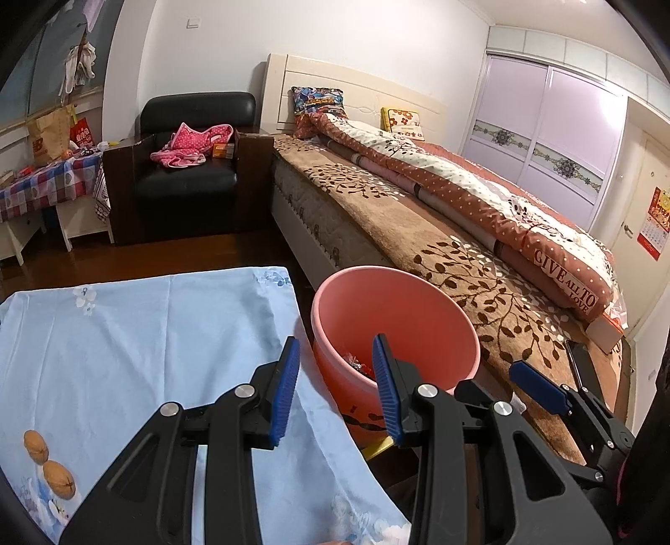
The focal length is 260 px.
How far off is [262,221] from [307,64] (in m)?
1.20

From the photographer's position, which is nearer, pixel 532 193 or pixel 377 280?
pixel 377 280

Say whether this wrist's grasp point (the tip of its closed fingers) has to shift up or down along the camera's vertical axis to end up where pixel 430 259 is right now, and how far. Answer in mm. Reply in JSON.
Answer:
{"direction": "up", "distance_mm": 69}

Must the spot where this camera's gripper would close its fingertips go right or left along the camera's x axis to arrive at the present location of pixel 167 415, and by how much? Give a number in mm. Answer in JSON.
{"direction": "left", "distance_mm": 53}

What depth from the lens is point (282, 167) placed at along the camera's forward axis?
1.14 meters

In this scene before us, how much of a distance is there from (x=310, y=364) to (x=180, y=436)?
0.21m

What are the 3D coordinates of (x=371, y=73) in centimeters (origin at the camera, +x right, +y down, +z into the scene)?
(28.3, -162.8, 157.9)

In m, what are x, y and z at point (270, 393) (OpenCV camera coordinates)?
(-0.022, 0.039, 0.079)

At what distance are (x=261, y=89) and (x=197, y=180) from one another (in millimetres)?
978

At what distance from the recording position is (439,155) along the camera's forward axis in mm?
1564

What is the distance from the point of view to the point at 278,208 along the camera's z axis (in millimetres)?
1245

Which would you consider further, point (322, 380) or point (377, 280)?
point (377, 280)

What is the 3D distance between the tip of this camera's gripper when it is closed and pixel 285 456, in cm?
13.8

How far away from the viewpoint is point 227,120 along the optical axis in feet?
4.33

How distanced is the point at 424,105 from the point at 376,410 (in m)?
2.52

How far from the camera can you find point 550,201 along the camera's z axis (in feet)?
5.71

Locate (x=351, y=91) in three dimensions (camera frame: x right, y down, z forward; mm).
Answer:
(119, -1400, 1588)

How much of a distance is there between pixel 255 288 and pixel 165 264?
99.2 centimetres

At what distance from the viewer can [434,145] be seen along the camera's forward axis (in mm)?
1929

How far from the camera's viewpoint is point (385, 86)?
166.0 centimetres

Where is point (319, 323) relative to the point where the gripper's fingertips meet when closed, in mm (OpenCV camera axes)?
(-17, 13, 135)

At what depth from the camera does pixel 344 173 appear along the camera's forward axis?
879 millimetres

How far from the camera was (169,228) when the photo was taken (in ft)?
3.69

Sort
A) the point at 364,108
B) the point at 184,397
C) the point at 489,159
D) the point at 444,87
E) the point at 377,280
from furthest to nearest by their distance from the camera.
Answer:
the point at 489,159, the point at 444,87, the point at 364,108, the point at 377,280, the point at 184,397

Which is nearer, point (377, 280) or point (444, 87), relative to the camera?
point (377, 280)

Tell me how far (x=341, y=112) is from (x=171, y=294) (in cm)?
171.9

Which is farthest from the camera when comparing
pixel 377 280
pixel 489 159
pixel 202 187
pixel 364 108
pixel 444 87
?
pixel 489 159
